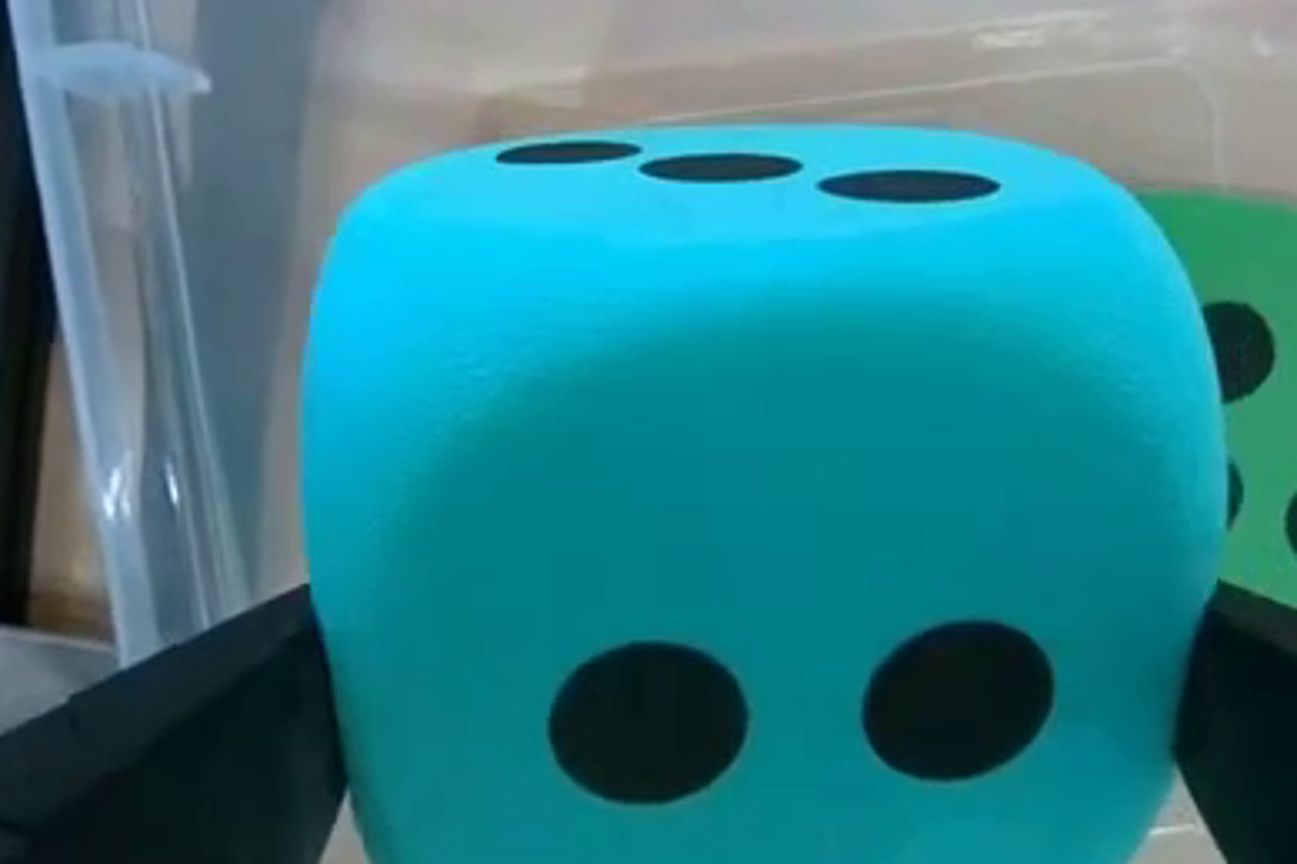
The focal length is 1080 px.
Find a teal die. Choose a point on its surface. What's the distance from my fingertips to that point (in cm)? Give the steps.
Where the fingertips would meet: at (766, 608), depth ~ 11.0 cm
Teal die: at (738, 545), depth ~ 8.0 cm
Forward = object depth - fingertip depth = 8.0 - 11.0 = -3.0 cm
Right of the fingertips ~ -0.5 cm
Down from the fingertips ~ -1.0 cm
Total distance = sqrt(forward**2 + right**2 + down**2) = sqrt((-3.0)**2 + (-0.5)**2 + (-1.0)**2) = 3.2 cm
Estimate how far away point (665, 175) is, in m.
0.100
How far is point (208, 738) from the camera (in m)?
0.075
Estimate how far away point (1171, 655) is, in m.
0.089
